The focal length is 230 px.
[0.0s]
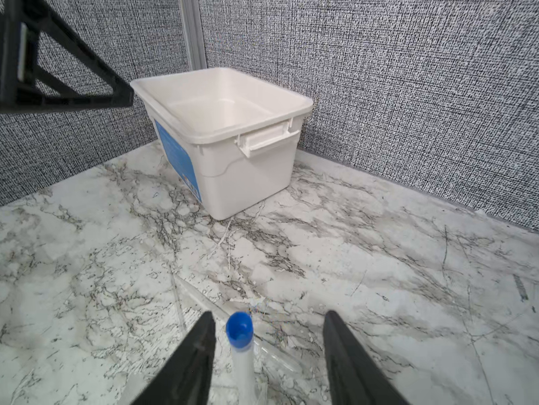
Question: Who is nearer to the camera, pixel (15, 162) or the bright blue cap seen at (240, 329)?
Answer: The bright blue cap seen at (240, 329)

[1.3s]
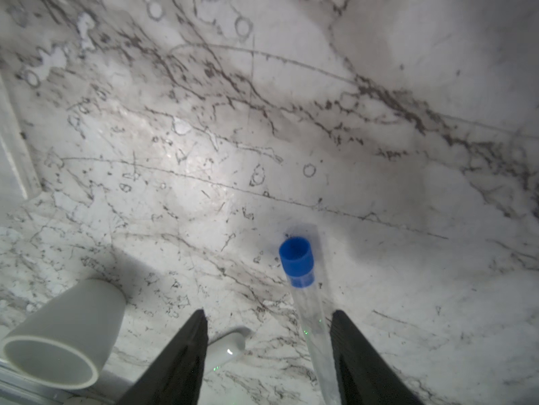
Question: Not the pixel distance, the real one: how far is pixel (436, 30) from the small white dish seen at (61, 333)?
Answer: 7.3in

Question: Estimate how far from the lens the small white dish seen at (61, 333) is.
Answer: 4.1in

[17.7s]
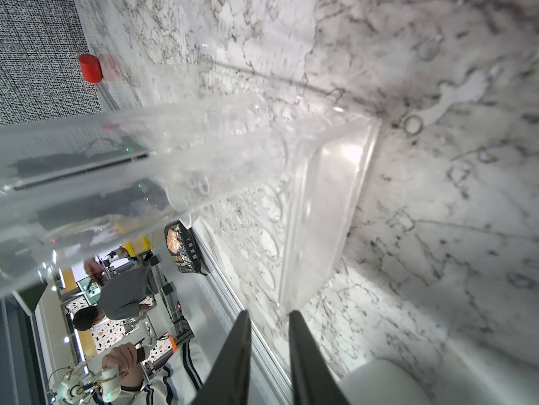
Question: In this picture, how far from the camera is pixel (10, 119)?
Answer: 19.8in

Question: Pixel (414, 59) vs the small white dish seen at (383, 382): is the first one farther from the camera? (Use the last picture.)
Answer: No

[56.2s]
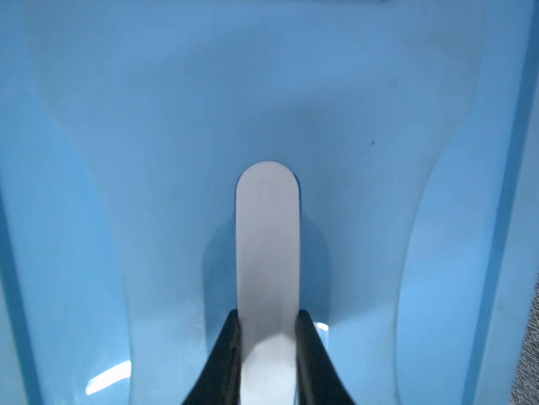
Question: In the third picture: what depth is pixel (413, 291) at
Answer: 3.4in

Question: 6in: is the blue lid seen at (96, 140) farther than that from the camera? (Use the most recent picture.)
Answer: No

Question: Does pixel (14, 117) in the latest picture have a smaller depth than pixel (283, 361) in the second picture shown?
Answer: Yes

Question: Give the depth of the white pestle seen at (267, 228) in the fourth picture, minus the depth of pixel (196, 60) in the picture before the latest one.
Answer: -2.4in

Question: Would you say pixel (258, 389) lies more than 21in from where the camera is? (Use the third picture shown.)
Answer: No

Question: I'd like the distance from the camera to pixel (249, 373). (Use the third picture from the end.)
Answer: 7.0in

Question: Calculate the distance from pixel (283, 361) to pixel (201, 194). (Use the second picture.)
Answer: 5.3in

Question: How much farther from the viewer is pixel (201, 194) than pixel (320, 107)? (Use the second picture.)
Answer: 0.8in

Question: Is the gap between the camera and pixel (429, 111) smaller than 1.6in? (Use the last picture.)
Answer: No

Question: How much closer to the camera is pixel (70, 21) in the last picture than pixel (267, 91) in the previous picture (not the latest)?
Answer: 1.4in

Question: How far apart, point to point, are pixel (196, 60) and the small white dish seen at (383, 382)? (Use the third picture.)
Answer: 7.7in

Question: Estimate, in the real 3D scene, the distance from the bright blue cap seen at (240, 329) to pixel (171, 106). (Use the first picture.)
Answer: 20.8in

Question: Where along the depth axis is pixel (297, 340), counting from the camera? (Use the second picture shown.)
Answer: 6.1in

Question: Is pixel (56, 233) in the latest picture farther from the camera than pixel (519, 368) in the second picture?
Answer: No

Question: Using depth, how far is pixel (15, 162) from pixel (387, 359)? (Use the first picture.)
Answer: 29.8in

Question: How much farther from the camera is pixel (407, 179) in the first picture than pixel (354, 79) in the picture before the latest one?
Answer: 18.2in

